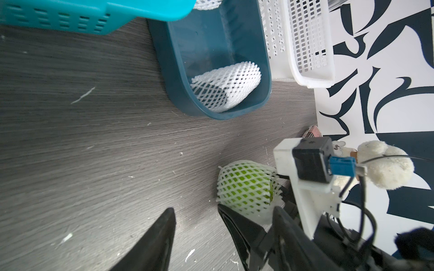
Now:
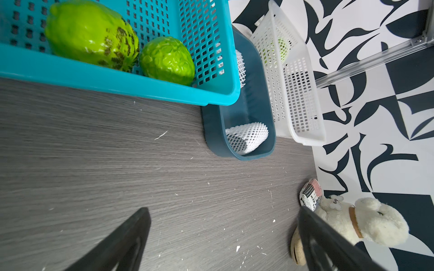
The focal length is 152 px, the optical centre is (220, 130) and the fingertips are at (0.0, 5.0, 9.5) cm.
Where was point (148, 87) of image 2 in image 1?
out of view
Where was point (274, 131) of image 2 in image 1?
[270, 73]
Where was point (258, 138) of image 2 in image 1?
[246, 84]
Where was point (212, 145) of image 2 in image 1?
[177, 101]
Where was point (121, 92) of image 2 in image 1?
out of view
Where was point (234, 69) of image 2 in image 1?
out of view
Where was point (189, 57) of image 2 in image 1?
out of view
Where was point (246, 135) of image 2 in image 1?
[226, 81]
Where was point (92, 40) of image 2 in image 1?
out of view
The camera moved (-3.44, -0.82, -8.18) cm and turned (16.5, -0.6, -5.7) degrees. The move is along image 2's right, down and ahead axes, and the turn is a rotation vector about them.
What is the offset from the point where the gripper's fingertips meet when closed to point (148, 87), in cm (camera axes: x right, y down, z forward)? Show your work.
Match in image 1: out of view, so can't triangulate
Depth: about 12.5 cm
Right of the camera: about -6.0 cm
Down from the camera: about -3.3 cm
From the fingertips = (right, down, depth) - fingertips = (-6.0, -3.3, 12.5) - (0.0, 5.0, 9.5) = (-6.0, -8.3, 3.0) cm
Between the fingers? no
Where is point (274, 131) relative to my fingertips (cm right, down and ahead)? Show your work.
Match in image 1: (270, 73)
Lens distortion: small
With the camera's turn undone = (270, 73) rotated by (-16.5, 0.6, 5.7) degrees = (272, 124)
Disparity in y = 124 - 131 = -7 px, too small to triangulate
Depth: about 33.2 cm
Right of the camera = (x - centre x) * depth / focal length = (274 - 220) * 33.2 / 152 = 11.8 cm
Down from the camera = (y - centre y) * depth / focal length = (131 - 130) * 33.2 / 152 = 0.2 cm
From the fingertips = (right, down, depth) - fingertips = (11.8, 0.2, 33.2) - (0.0, 5.0, 9.5) = (11.8, -4.8, 23.7) cm
Between the fingers? no
